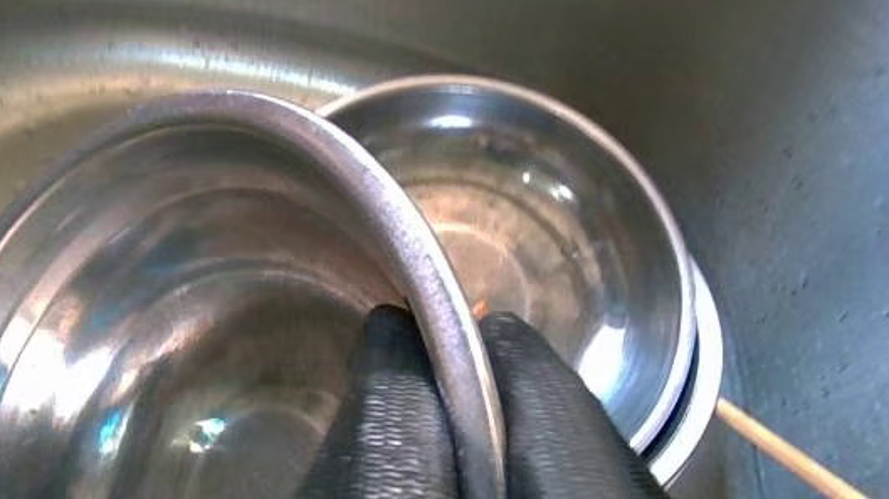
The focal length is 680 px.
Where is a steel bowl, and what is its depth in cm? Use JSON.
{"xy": [553, 225], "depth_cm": 27.0}
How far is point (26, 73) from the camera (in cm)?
34.5
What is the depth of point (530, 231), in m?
0.27
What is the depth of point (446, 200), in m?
0.28
